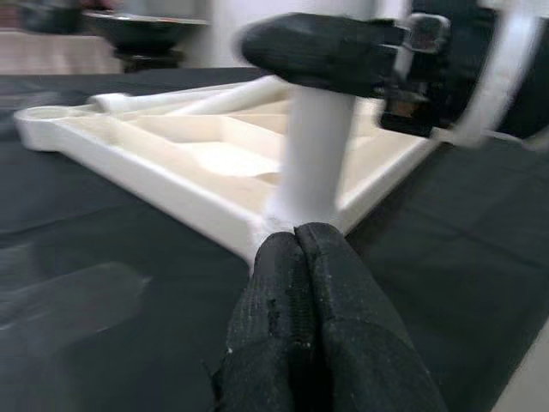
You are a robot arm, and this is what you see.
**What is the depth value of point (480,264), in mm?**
278 millimeters

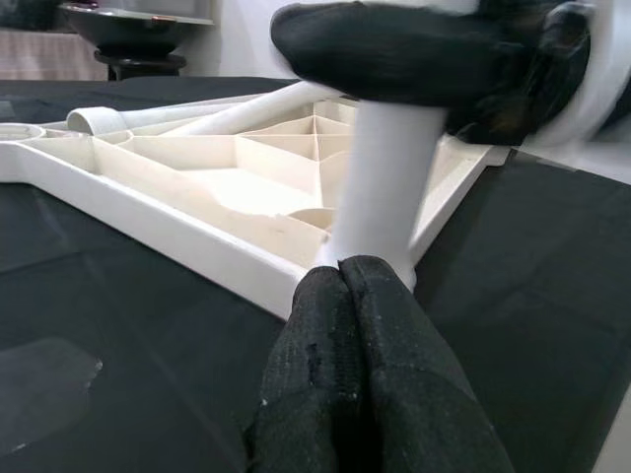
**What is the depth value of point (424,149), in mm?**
144 millimeters

